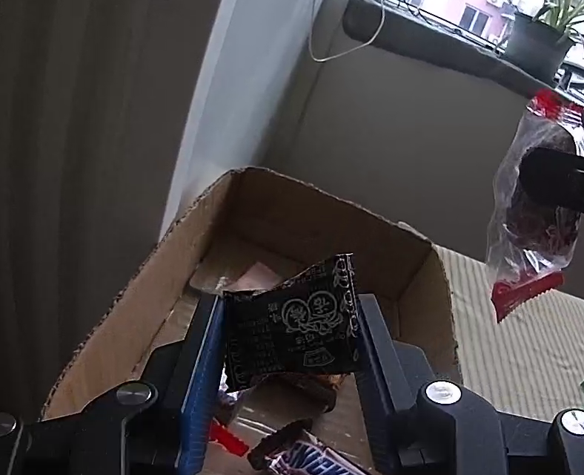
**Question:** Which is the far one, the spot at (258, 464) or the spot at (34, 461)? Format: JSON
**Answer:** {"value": "spot at (258, 464)"}

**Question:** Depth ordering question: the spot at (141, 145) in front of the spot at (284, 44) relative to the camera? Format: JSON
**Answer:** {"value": true}

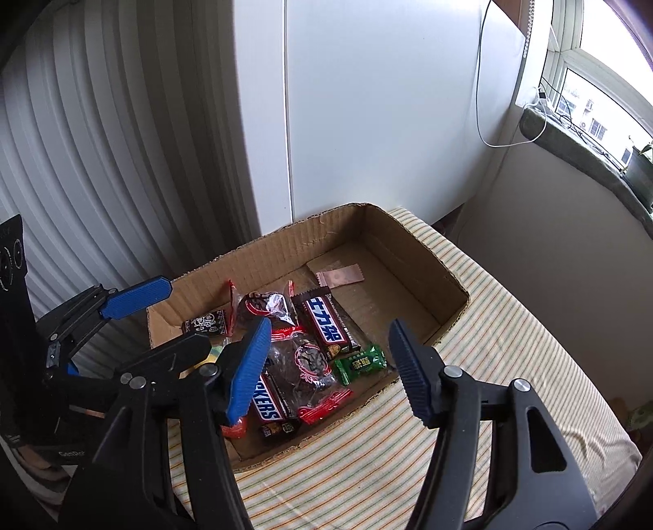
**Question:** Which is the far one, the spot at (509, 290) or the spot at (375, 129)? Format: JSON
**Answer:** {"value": "spot at (509, 290)"}

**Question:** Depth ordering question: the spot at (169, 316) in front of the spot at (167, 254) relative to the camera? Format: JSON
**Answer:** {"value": true}

